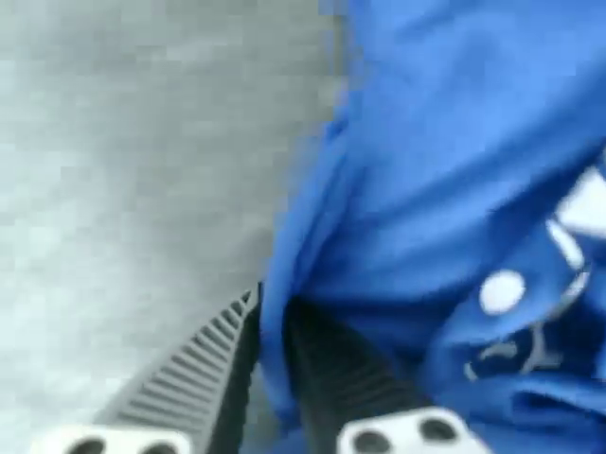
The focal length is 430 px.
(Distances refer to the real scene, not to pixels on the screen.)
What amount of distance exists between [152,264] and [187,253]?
0.011 meters

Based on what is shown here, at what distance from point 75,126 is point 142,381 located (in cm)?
7.2

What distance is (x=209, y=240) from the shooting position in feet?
0.413

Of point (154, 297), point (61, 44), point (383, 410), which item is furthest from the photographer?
point (154, 297)

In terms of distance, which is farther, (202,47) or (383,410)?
(202,47)

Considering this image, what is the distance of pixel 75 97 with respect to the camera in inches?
4.50

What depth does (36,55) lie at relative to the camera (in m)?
0.111

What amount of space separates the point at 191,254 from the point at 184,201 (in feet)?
0.054

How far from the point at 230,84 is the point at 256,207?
0.034 meters

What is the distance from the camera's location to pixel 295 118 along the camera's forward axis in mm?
115

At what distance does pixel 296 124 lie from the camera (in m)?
0.116

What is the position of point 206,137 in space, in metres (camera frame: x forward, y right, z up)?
(0.117, -0.026, 0.025)

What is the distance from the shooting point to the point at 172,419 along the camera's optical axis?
0.079 m

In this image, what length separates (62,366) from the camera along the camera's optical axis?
0.140m

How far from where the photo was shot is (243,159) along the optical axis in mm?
118

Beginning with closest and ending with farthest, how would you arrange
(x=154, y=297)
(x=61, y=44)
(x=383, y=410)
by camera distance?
(x=383, y=410) → (x=61, y=44) → (x=154, y=297)

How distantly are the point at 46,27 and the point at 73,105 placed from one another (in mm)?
20

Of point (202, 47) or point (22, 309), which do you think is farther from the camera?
point (22, 309)

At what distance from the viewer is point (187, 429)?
7.7cm

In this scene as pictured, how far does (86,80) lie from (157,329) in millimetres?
75

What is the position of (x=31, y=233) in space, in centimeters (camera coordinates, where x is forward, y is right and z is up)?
(12.5, -7.9, -0.1)

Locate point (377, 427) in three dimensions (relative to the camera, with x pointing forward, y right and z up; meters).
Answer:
(0.073, 0.013, -0.034)

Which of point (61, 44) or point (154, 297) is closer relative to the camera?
point (61, 44)
